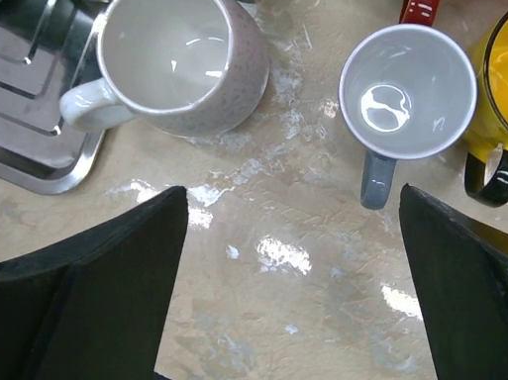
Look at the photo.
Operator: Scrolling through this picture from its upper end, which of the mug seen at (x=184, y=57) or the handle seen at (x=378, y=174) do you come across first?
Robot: the mug
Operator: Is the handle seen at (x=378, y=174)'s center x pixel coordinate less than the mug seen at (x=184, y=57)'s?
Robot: no
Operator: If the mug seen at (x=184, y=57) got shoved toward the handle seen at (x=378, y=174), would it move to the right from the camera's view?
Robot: yes
